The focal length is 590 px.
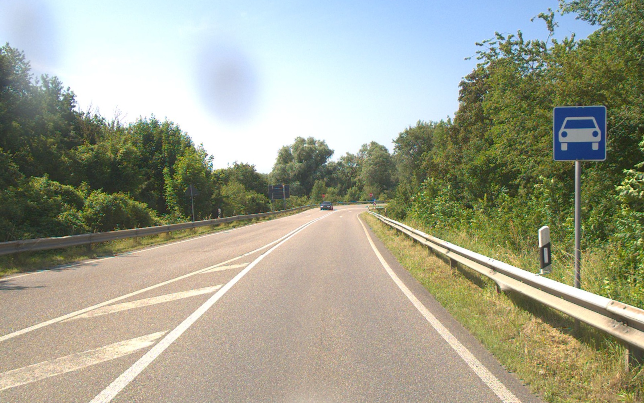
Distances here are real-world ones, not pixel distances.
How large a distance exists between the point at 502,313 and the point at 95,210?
2798 cm

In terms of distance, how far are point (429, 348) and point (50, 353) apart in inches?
157

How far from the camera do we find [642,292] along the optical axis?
9431 millimetres

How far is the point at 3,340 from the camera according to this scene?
6.71 metres

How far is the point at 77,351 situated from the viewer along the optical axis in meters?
6.20

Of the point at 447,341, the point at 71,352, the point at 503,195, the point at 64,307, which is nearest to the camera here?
the point at 71,352

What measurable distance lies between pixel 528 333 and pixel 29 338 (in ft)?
18.8

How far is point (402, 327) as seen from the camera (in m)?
7.48

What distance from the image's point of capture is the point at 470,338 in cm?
688

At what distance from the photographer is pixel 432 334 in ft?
23.4

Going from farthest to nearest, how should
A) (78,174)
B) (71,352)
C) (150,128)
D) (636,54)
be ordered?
(150,128) → (78,174) → (636,54) → (71,352)

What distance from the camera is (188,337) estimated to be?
6.80 m

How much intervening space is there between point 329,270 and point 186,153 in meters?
35.9

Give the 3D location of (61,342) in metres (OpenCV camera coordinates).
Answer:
(-2.94, 1.51, 6.68)

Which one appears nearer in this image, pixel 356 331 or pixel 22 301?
pixel 356 331

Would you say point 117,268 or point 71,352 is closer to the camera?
point 71,352

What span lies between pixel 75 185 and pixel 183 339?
36.3 m

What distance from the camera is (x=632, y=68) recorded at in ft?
61.1

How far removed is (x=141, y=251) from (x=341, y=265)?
873 centimetres

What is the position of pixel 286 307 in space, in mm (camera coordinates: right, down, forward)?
(-539, 1524, 8846)

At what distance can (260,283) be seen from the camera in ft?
38.2

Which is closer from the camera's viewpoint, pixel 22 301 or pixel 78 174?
pixel 22 301

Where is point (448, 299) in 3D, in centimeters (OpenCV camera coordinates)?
(204, 150, 937)
